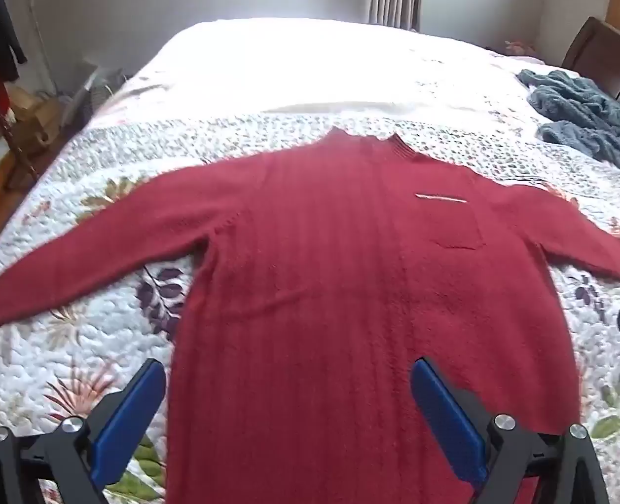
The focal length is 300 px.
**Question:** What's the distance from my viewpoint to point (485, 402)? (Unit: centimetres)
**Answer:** Approximately 24 cm.

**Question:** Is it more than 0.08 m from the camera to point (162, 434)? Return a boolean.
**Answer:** true

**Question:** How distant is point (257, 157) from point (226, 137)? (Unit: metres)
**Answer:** They're about 0.10 m apart.

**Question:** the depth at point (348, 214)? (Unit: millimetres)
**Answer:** It's about 375 mm away.

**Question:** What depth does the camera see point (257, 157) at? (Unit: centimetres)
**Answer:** It's roughly 45 cm from the lens.

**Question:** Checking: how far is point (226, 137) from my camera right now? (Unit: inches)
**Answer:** 19 in, roughly.

